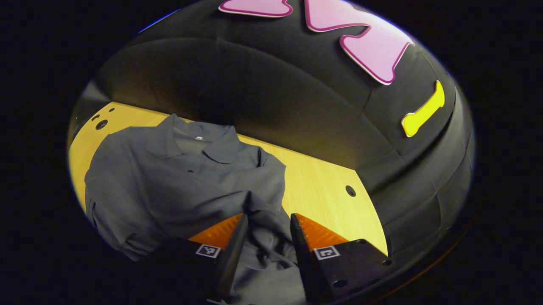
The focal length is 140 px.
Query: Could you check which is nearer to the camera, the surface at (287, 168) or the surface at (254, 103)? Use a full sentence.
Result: Of the surface at (287, 168) and the surface at (254, 103), the camera is closer to the surface at (254, 103).
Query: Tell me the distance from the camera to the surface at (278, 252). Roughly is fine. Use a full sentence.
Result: From the viewpoint of this photo, the surface at (278, 252) is 7 inches away.
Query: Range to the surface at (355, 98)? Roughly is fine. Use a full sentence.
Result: The distance between the lens and the surface at (355, 98) is 8 inches.
